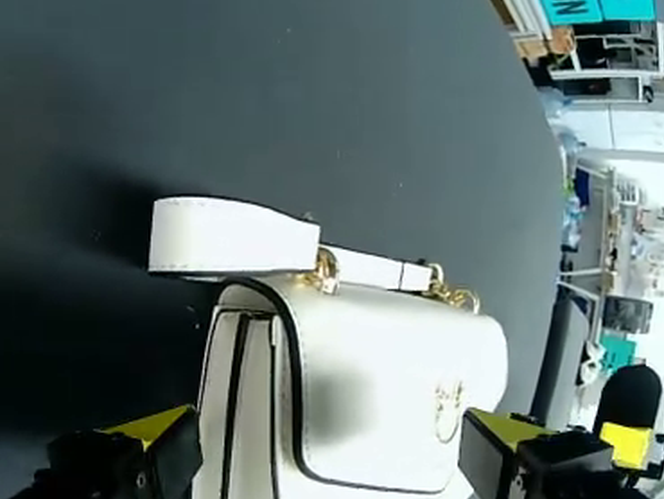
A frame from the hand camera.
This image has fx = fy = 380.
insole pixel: Not in view
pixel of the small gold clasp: (447,404)
